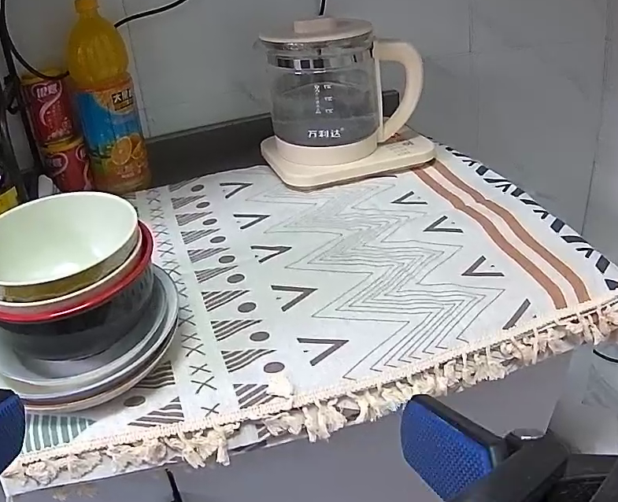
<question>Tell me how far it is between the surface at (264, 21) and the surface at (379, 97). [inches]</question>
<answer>8.2in or so.</answer>
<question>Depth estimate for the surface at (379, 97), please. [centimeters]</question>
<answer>Close to 74.2cm.</answer>
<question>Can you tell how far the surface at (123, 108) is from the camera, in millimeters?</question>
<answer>Roughly 702mm from the viewpoint.</answer>
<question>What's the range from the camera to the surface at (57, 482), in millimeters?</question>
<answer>It's 405mm away.</answer>
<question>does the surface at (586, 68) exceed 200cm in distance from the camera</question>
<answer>no</answer>
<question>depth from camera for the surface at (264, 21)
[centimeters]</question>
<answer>That's 79.9cm.</answer>
